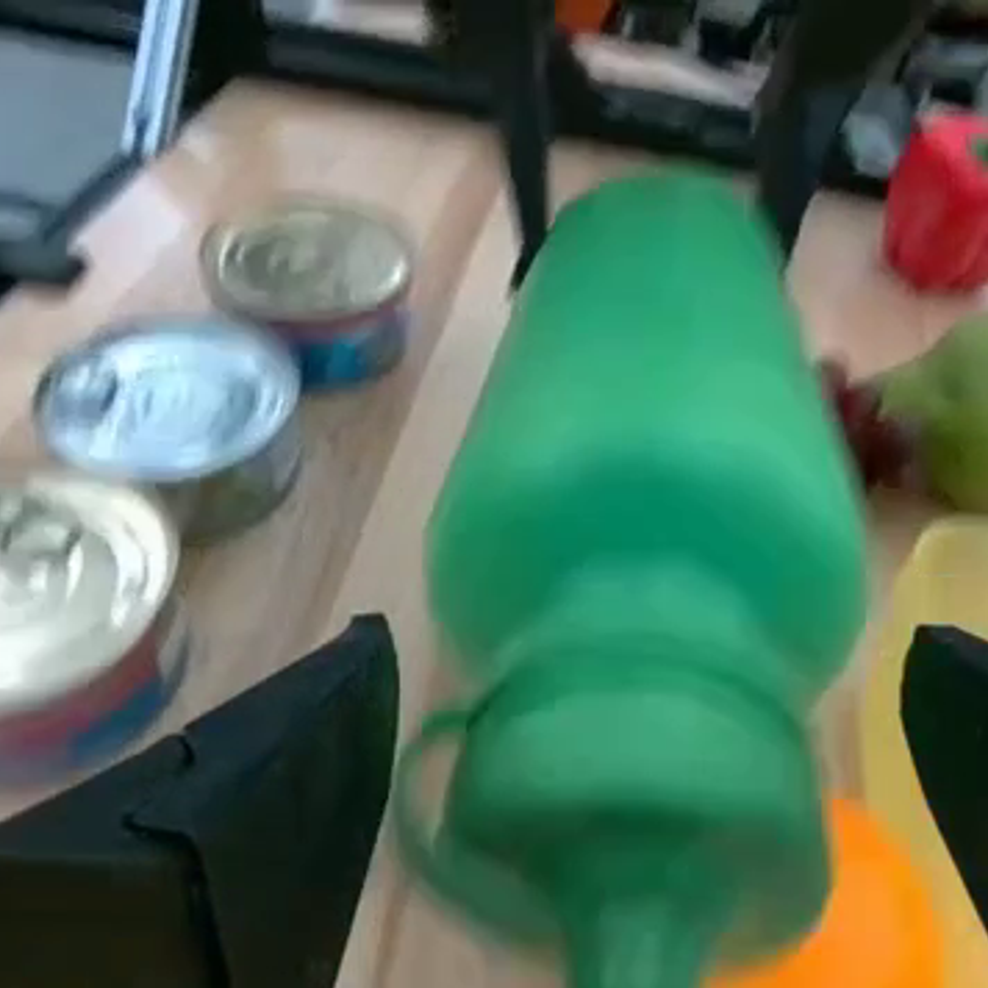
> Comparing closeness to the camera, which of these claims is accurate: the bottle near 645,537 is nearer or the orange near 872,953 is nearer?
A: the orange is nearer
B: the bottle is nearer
B
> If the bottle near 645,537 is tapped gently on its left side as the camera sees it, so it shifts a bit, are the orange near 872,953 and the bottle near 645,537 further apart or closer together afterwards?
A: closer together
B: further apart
A
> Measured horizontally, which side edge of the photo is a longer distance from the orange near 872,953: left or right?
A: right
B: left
B
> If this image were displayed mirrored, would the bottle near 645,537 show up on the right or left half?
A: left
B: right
A
